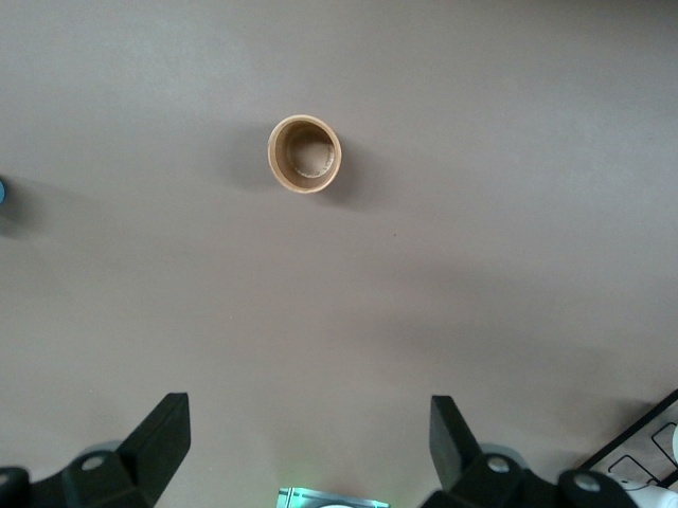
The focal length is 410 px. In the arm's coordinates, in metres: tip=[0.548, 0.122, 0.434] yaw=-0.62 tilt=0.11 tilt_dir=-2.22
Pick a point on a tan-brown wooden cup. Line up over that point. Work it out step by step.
Tan-brown wooden cup: pixel (304, 148)
Going straight down, the gripper lands at: (331, 230)
Offset right in the image ≈ -0.036 m
Offset up in the image ≈ 0.113 m
Image right, in the arm's axes = (cos(yaw), sin(yaw)) = (cos(-0.62), sin(-0.62)) = (0.814, -0.581)
Image up, in the arm's axes = (-sin(yaw), cos(yaw)) = (0.581, 0.814)
Move = offset right × image right + offset up × image up = -0.036 × (0.814, -0.581) + 0.113 × (0.581, 0.814) = (0.036, 0.113) m
Goal = tip + move = (0.548, 0.122) + (0.036, 0.113) = (0.584, 0.235) m
Length of the move = √(0.036² + 0.113²) = 0.119 m
Lined up before the move (within 0.02 m)? 0.119 ≥ 0.02, so no
